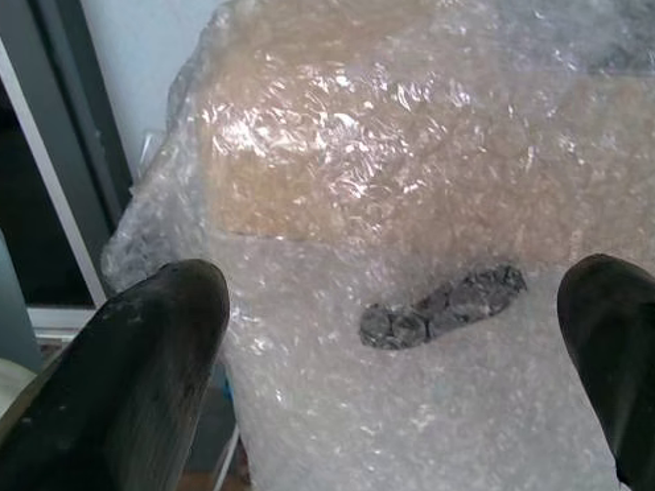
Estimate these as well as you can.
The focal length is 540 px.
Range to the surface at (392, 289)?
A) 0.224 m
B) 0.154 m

B

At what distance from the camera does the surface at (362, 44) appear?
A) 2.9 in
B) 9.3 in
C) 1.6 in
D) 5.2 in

D

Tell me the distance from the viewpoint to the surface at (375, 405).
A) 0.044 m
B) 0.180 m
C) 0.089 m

B

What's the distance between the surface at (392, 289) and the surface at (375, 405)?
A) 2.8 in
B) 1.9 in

B

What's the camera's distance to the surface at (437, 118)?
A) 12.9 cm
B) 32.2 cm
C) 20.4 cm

A

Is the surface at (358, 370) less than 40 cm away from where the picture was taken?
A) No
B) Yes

B

